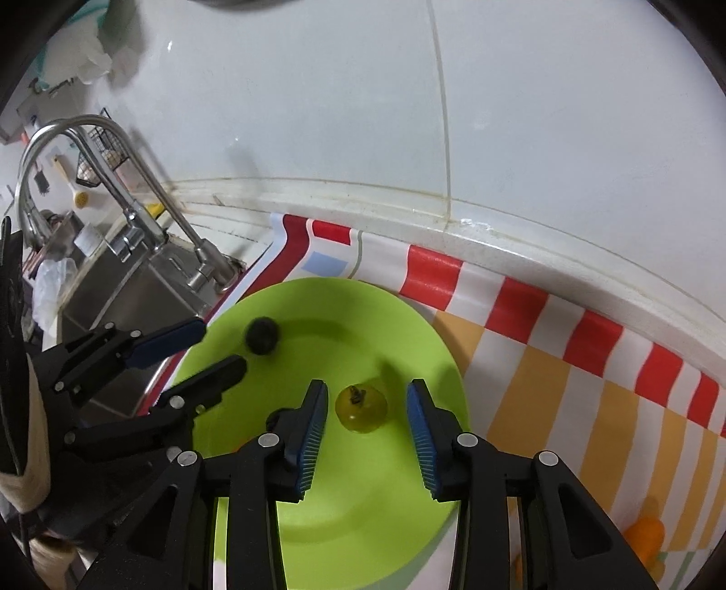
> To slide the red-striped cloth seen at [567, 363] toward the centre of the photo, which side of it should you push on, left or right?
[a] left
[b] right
b
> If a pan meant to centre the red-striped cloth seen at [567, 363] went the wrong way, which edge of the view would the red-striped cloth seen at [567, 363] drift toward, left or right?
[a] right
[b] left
a
